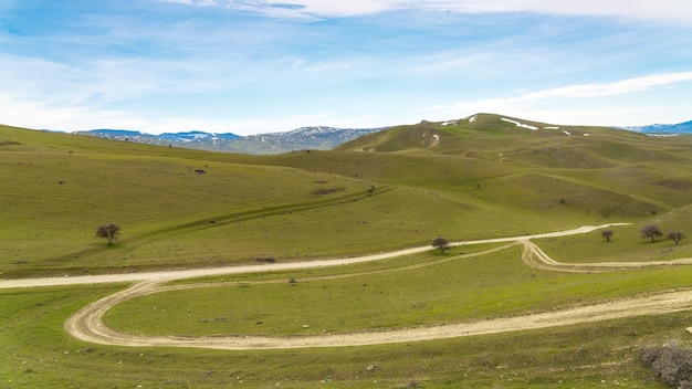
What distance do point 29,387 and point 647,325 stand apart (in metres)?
35.2

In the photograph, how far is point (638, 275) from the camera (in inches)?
1373

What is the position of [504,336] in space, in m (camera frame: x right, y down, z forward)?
(9.43, 8.44, 24.97)

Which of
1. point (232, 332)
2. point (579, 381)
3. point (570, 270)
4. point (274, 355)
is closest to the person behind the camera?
point (579, 381)

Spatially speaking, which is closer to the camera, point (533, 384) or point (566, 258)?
point (533, 384)

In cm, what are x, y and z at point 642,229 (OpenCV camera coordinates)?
(5050, 592, 7150)

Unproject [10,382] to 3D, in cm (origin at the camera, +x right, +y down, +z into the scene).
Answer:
(-2021, 1135, 2531)

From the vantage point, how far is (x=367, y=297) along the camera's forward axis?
4762 centimetres

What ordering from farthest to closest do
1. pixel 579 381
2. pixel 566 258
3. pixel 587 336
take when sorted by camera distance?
pixel 566 258, pixel 587 336, pixel 579 381

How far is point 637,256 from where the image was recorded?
54.2 m

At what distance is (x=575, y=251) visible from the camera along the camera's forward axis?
67.8 meters

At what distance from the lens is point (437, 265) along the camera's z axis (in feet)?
215

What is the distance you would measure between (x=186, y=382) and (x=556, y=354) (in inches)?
807

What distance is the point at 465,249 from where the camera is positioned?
77.9 metres

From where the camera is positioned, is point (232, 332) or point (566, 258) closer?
point (232, 332)

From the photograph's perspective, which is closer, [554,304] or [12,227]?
[554,304]

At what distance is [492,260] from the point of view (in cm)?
6731

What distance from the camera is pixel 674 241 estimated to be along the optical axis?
207ft

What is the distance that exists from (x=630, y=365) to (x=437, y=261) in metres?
49.3

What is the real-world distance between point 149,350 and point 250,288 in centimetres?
2226

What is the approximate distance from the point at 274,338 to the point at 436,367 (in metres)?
13.7

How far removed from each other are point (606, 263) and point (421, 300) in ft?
82.3

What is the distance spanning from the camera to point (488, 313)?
102 ft
